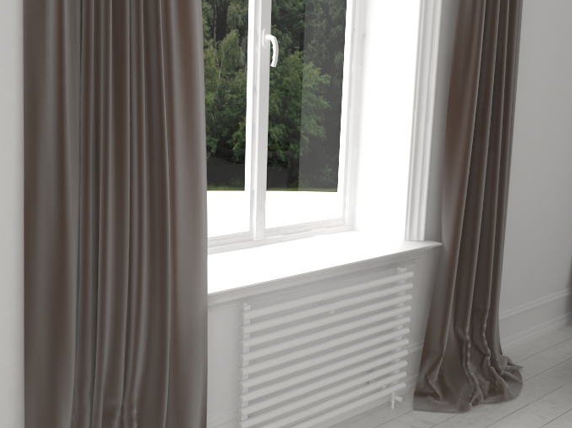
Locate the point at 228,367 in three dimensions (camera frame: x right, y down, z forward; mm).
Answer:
(-195, 521, 2530)

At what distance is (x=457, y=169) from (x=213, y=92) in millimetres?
1044

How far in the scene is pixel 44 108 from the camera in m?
1.87

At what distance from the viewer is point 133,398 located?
83.6 inches

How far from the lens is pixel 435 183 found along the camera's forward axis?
3.19 m

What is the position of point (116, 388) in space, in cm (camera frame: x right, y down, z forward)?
(-47, 49, 209)

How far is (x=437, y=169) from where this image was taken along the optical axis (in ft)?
10.5

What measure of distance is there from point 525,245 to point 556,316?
0.63m

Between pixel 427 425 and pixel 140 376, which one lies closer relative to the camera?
pixel 140 376

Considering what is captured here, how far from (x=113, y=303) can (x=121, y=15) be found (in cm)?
75

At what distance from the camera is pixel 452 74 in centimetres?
302

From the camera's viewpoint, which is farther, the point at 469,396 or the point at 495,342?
the point at 495,342

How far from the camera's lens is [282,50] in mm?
2957

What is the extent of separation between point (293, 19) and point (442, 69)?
649 millimetres

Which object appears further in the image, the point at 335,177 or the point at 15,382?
the point at 335,177

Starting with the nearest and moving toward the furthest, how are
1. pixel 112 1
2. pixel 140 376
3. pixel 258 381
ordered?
pixel 112 1, pixel 140 376, pixel 258 381

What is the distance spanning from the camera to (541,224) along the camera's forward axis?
12.8 feet

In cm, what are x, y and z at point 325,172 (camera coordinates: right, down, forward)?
(17, -18, 323)

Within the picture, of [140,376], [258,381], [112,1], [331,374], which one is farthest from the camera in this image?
[331,374]

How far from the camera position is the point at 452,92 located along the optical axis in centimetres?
304

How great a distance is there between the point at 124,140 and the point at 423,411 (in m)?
1.80

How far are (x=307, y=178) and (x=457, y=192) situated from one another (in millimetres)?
621

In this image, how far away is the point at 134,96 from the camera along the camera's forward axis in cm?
200
